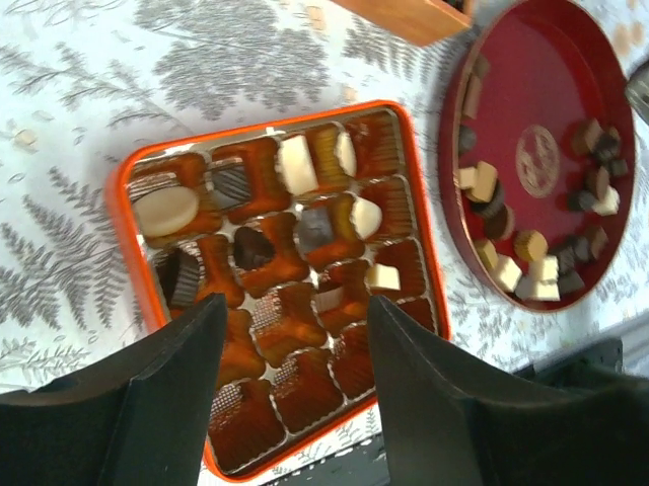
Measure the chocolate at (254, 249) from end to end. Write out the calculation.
Actual size ≈ 2.5 cm
Edge pixels: (254, 229), (254, 269)
Size in the image = 269 − 229 = 40 px
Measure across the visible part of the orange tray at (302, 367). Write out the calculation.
Actual size ≈ 17.9 cm
Edge pixels: (247, 128), (343, 422)
Size in the image = √((343 − 247)² + (422 − 128)²) = 309 px
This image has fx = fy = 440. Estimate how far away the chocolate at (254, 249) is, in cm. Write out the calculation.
Depth = focal length × actual size / size in the image = 440 × 2.5 / 40 = 27.5 cm
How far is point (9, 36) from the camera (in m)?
0.217
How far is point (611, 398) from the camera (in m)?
0.038
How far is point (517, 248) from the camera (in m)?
0.416
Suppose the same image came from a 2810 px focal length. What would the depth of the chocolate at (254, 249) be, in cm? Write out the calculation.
Depth = focal length × actual size / size in the image = 2810 × 2.5 / 40 = 175.6 cm
